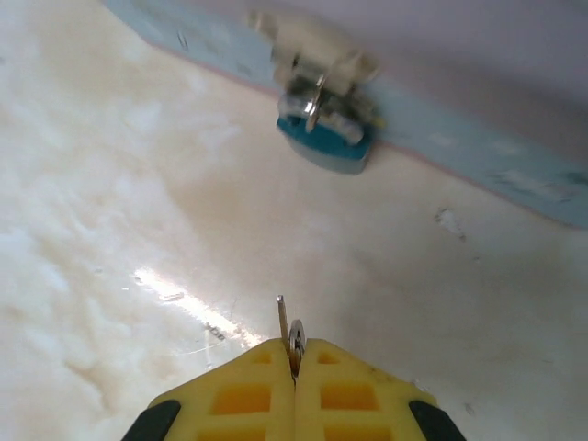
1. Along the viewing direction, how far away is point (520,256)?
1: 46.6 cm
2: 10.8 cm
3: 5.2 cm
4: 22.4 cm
2
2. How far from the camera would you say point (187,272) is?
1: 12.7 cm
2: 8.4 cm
1
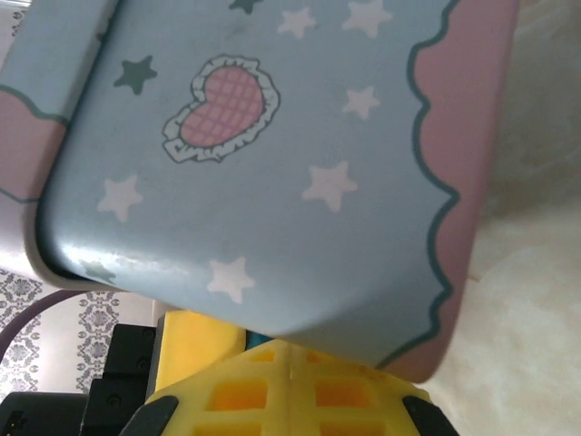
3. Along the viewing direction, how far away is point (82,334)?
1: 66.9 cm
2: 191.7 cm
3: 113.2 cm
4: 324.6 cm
1
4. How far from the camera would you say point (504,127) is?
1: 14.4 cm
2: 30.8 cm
1
